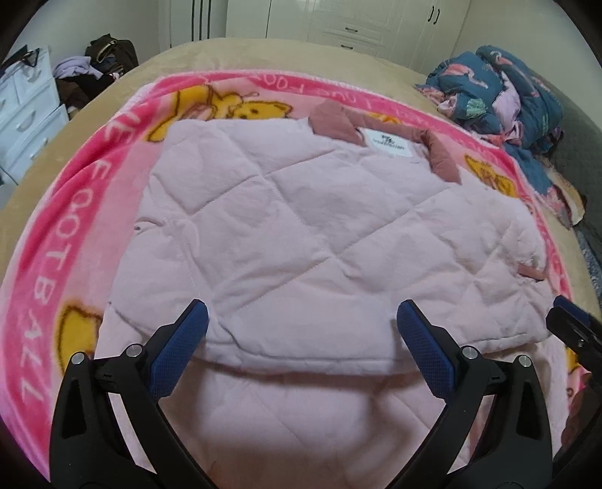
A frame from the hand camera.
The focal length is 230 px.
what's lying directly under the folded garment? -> A pink blanket with yellow cartoon figures
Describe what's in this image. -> Black gripper fingers with blue pads reach toward a folded pale pink quilted jacket on a pink cartoon blanket spread over a bed, with white cabinets and a bundled teal patterned cloth behind.
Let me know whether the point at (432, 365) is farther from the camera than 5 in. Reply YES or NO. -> NO
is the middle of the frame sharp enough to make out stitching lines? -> Yes, stitching is visible
